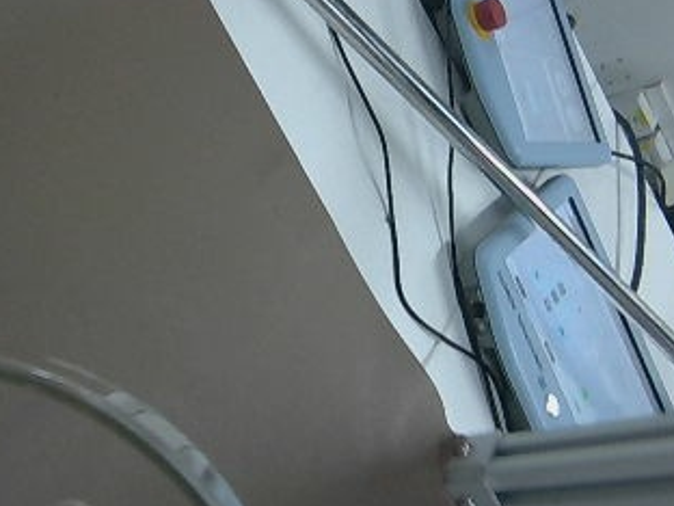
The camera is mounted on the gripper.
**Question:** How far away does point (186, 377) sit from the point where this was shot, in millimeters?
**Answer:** 387

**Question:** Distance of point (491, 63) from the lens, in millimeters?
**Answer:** 867

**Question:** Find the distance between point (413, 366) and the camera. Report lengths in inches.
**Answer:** 20.1

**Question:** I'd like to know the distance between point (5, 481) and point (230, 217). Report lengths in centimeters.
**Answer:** 20.5

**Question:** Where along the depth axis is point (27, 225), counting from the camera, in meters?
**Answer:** 0.343

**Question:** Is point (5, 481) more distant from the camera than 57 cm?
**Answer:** No.

